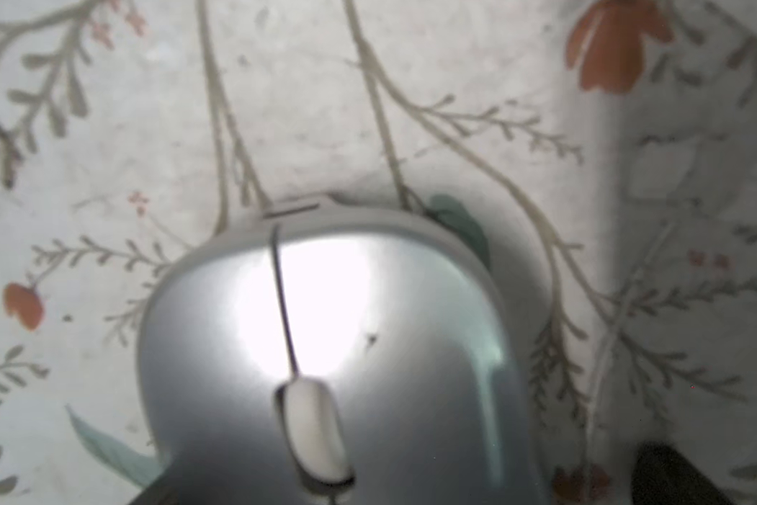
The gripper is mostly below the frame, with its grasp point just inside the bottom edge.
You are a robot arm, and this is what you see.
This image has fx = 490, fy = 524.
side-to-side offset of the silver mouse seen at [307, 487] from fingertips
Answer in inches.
Left: 0.8 inches
